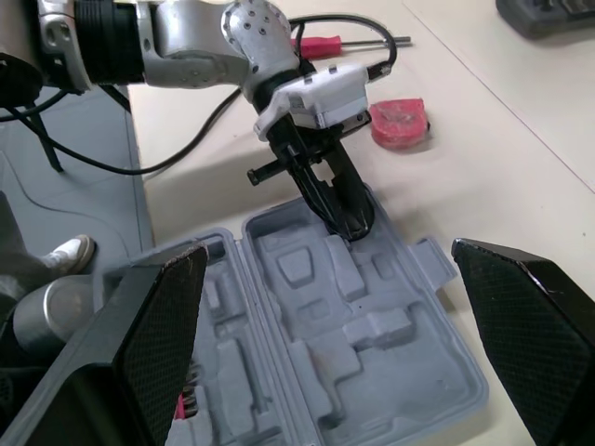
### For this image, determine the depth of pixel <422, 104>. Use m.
It's roughly 0.378m from the lens.

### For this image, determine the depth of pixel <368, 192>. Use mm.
It's about 318mm away.

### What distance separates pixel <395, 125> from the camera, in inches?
Depth: 14.3in.

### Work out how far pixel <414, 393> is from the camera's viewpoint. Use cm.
It's roughly 24.6cm from the lens.

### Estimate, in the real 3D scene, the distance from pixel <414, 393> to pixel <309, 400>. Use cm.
About 7.2cm.

